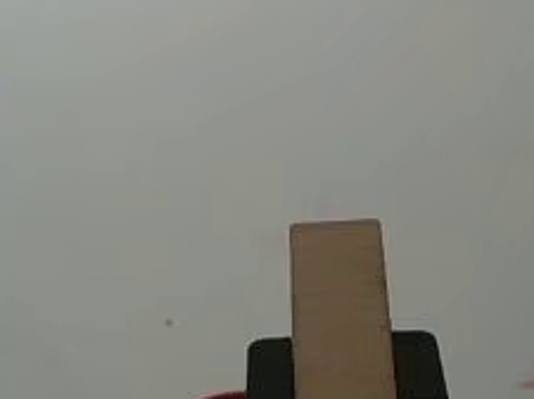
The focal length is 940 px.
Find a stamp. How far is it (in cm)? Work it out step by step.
Position in the image: (342, 350)
Edges: (294, 365), (391, 359)
Size in the image = sqrt((391 - 294)**2 + (365 - 359)**2) = 97 px
Physical size ~ 1.7 cm
Distance from the camera = focal length * physical size / size in the image = 940 * 1.7 / 97 = 16.5 cm
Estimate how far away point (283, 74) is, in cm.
35.6
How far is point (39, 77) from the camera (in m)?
0.351
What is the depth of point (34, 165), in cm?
31.9
